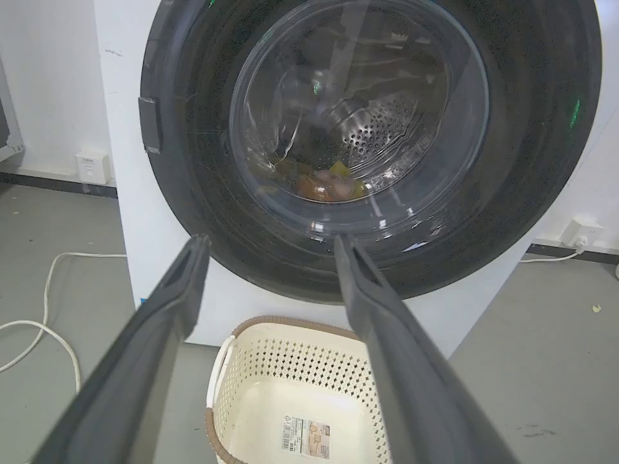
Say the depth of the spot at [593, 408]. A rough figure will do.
72 centimeters.

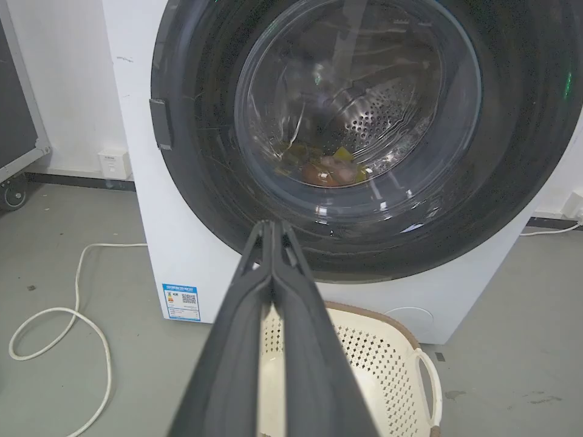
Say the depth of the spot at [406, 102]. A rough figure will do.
40 centimeters.

